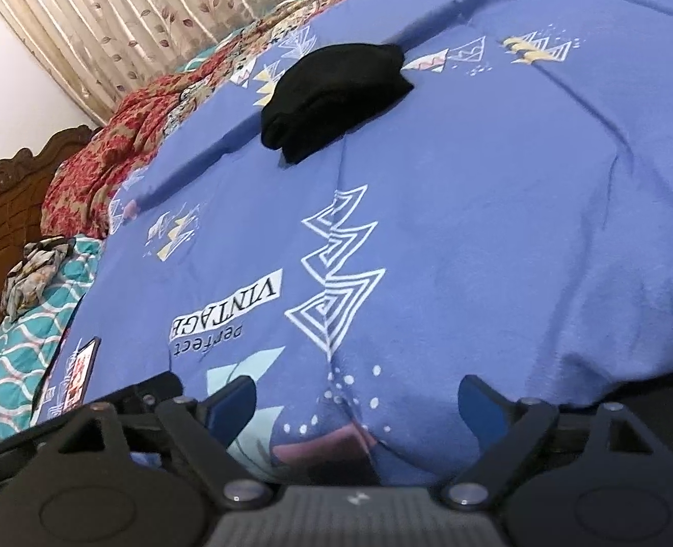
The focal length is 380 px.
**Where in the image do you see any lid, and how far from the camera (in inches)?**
I'd need a view that shows the lid, and this one doesn't.

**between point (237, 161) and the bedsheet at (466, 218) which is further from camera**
Point (237, 161).

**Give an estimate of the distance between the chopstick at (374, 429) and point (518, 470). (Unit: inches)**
I can't find the chopstick in this picture.

